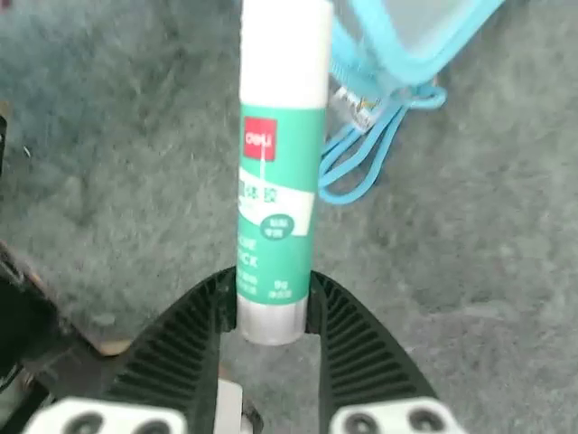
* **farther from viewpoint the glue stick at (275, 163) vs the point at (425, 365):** the point at (425, 365)
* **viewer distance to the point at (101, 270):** 24.2cm
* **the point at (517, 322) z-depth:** 27.6cm
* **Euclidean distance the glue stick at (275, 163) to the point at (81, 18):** 18.4cm
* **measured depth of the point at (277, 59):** 9.4cm
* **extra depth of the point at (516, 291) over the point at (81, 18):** 5.4cm
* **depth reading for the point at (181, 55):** 22.5cm
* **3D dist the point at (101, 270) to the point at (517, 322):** 27.0cm
